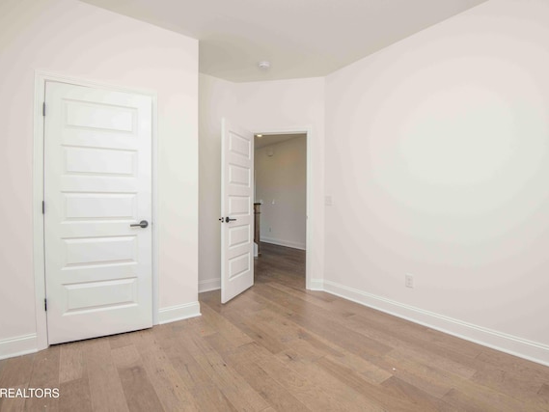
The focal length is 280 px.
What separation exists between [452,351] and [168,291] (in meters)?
2.53

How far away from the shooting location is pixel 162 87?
2727 mm

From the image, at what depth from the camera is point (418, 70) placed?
2.75 meters

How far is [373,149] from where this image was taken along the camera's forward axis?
3164 millimetres

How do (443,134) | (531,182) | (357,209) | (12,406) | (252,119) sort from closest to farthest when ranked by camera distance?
(12,406), (531,182), (443,134), (357,209), (252,119)

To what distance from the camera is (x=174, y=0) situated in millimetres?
2323

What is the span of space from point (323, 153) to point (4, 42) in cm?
315

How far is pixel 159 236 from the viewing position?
2.71 meters

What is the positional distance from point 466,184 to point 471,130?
470 mm

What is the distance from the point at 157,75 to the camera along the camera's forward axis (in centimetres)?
270

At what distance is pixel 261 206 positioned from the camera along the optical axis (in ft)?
27.1

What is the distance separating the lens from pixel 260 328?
8.51 ft

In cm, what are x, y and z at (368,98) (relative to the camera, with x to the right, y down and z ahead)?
(109, -124, 322)

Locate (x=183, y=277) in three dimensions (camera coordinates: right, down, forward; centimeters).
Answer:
(-91, 72, 286)

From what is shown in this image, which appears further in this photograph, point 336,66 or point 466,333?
point 336,66

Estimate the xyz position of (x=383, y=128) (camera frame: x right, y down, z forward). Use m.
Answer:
(1.20, -0.85, 3.07)

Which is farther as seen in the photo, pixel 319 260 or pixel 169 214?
pixel 319 260

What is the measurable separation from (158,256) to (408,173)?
2.61 m

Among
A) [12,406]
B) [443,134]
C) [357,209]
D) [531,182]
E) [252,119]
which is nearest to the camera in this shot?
[12,406]

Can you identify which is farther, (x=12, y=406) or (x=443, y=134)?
(x=443, y=134)

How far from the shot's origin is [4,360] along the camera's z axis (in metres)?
2.10

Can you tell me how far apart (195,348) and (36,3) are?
297cm

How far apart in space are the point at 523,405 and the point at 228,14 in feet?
11.7
